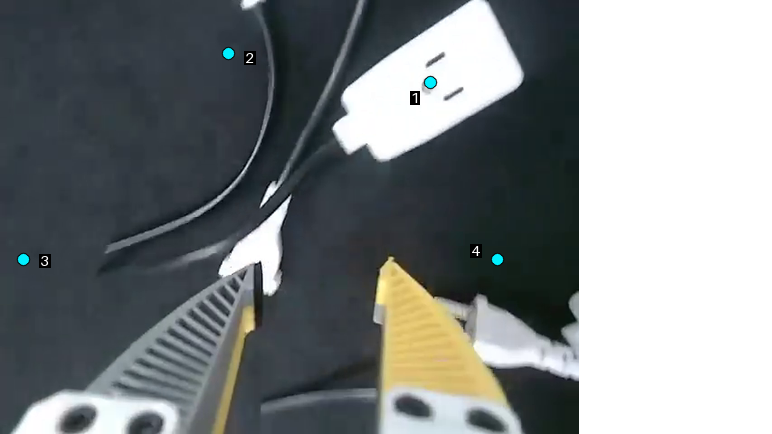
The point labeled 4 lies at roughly 157mm from the camera.
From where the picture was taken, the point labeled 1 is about 127mm away.
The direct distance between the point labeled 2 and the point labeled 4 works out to 128mm.
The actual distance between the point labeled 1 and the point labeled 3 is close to 183mm.
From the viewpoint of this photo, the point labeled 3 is 186mm away.
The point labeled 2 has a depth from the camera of 153mm.
